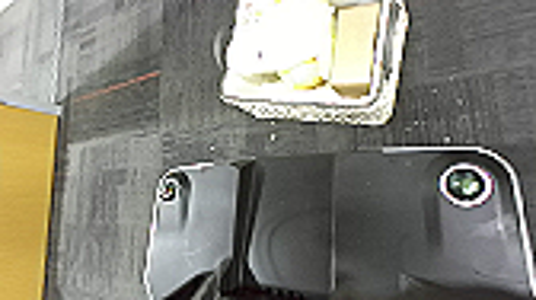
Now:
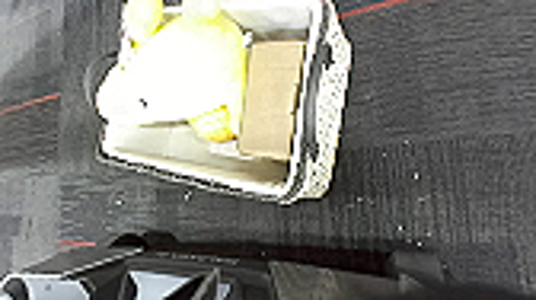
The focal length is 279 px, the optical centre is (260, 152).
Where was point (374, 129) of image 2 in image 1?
[426, 72]
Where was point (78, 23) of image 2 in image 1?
[175, 17]
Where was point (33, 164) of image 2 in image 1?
[136, 127]
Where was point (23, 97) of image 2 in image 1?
[126, 77]
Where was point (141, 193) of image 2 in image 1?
[233, 139]
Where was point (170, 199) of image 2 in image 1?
[258, 142]
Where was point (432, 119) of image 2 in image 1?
[471, 60]
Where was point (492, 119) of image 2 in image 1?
[518, 56]
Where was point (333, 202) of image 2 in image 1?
[393, 129]
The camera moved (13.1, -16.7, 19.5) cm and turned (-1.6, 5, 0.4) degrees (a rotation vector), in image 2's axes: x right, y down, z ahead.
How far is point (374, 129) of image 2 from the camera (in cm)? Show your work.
Same point in image 1: (426, 72)
Lens distortion: small
With the camera's turn undone = (426, 72) rotated by (1.6, -5, -0.4) degrees = (395, 66)
Shift in y = 66 − 129 = -63 px
Pixels from centre = 66 − 152 = -86 px
Depth = (focal length × move down − pixels from centre × move ahead) / shift = (279 × (-16.7) − (-86) × 19.5) / (-63) = (-4659.3 − (-1677)) / (-63) = -2982.3 / (-63) = 47.3 cm
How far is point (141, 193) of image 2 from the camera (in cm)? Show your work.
Same point in image 1: (233, 139)
Lens distortion: small
With the camera's turn undone = (233, 139) rotated by (1.6, -5, -0.4) degrees = (208, 131)
Shift in x = 208 − 141 = 67 px
Pixels from centre = 208 − 260 = -52 px
Depth = (focal length × move right − pixels from centre × move ahead) / shift = (279 × 13.1 − (-52) × 19.5) / 67 = (3654.9 − (-1014)) / 67 = 4668.9 / 67 = 69.7 cm
